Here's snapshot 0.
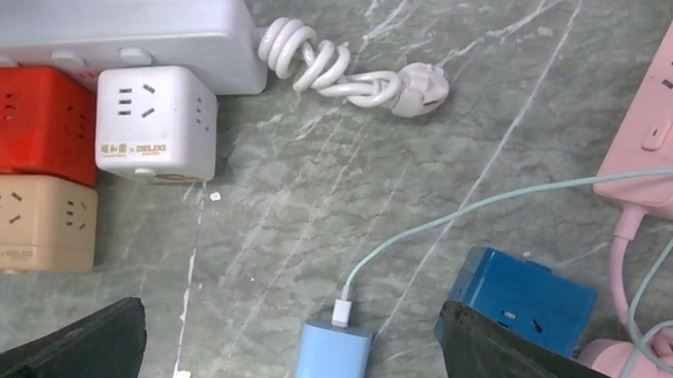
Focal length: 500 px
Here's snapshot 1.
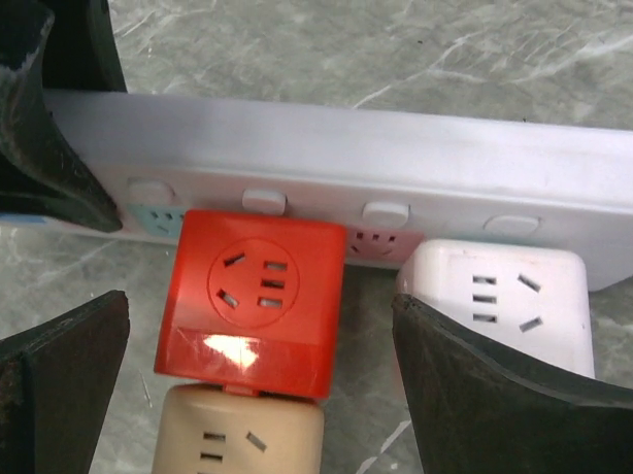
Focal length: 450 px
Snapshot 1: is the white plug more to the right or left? Right.
